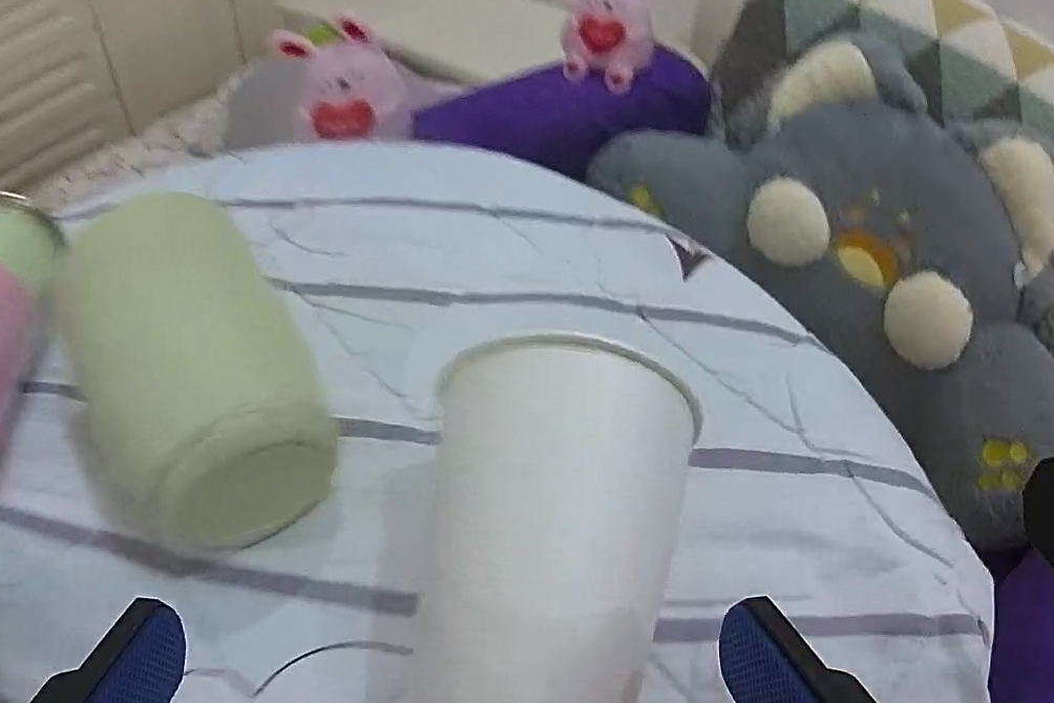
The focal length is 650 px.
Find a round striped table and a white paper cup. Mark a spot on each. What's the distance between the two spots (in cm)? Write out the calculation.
Round striped table: at (808, 461), depth ≈ 20.2 cm
White paper cup: at (551, 535), depth ≈ 13.4 cm
Gap across the image ≈ 10.5 cm
Depth gap = 20.2 − 13.4 = 6.8 cm
Total distance = √(gap across the image² + depth gap²) = √(10.5² + 6.8²) = 12.5 cm
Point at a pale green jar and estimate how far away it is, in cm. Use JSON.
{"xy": [194, 377], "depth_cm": 16.4}
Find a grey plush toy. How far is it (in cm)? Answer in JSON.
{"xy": [903, 283], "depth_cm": 50.4}
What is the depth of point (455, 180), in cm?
31.1
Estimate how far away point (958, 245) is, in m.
0.459
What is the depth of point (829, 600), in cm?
16.9
